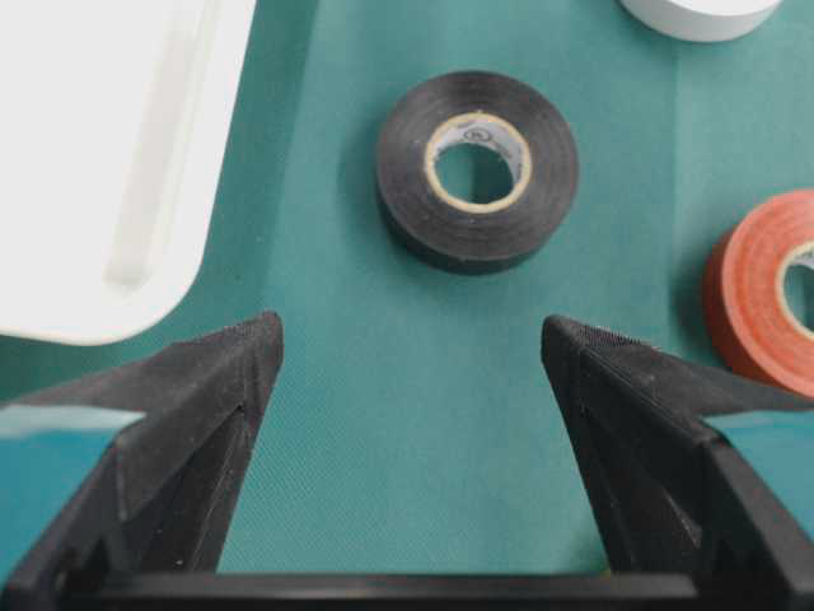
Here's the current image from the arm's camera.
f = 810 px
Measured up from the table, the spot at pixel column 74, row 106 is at 0.0cm.
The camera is 26.9cm above the table.
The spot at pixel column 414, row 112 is 1.7cm above the table.
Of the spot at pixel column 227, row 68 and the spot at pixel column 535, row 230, the spot at pixel column 535, row 230 is lower.
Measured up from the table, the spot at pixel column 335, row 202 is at 0.0cm.
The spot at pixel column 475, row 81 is 1.8cm above the table.
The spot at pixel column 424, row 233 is 1.7cm above the table.
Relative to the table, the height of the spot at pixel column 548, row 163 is 1.7cm.
